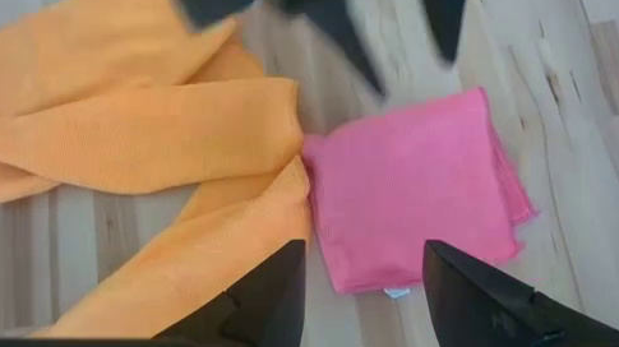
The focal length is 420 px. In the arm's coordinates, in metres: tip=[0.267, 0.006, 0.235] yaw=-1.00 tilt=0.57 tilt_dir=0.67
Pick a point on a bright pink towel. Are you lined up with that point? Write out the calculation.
Bright pink towel: at (414, 176)
Spot straight below the gripper: (355, 265)
Error right in the image ~ 0.051 m
Error up in the image ~ 0.076 m
Image right, in the arm's axes = (cos(yaw), sin(yaw)) = (cos(-1.00), sin(-1.00)) = (0.540, -0.841)
Image up, in the arm's axes = (-sin(yaw), cos(yaw)) = (0.841, 0.540)
Move = error right * image right + error up * image up = 0.051 * (0.540, -0.841) + 0.076 * (0.841, 0.540) = (0.091, -0.002) m
New position = tip + move = (0.267, 0.006) + (0.091, -0.002) = (0.358, 0.004) m
Distance to move = sqrt(0.091**2 + (-0.002)**2) = 0.091 m
Lined up (within 0.02 m)? 0.091 >= 0.02, so no
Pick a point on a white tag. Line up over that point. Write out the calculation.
White tag: at (396, 294)
Spot straight below the gripper: (355, 265)
Error right in the image ~ 0.034 m
Error up in the image ~ -0.023 m
Image right, in the arm's axes = (cos(yaw), sin(yaw)) = (cos(-1.00), sin(-1.00)) = (0.540, -0.841)
Image up, in the arm's axes = (-sin(yaw), cos(yaw)) = (0.841, 0.540)
Move = error right * image right + error up * image up = 0.034 * (0.540, -0.841) + (-0.023) * (0.841, 0.540) = (-0.001, -0.041) m
New position = tip + move = (0.267, 0.006) + (-0.001, -0.041) = (0.266, -0.035) m
Distance to move = sqrt((-0.001)**2 + (-0.041)**2) = 0.041 m
Lined up before moving (within 0.02 m)? 0.041 >= 0.02, so no
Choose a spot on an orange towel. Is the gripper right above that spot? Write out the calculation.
Orange towel: at (107, 102)
Spot straight below the gripper: (355, 265)
Error right in the image ~ -0.220 m
Error up in the image ~ 0.141 m
Image right, in the arm's axes = (cos(yaw), sin(yaw)) = (cos(-1.00), sin(-1.00)) = (0.540, -0.841)
Image up, in the arm's axes = (-sin(yaw), cos(yaw)) = (0.841, 0.540)
Move = error right * image right + error up * image up = -0.220 * (0.540, -0.841) + 0.141 * (0.841, 0.540) = (0.000, 0.261) m
New position = tip + move = (0.267, 0.006) + (0.000, 0.261) = (0.267, 0.267) m
Distance to move = sqrt(0.000**2 + 0.261**2) = 0.261 m
Lined up (within 0.02 m)? 0.261 >= 0.02, so no
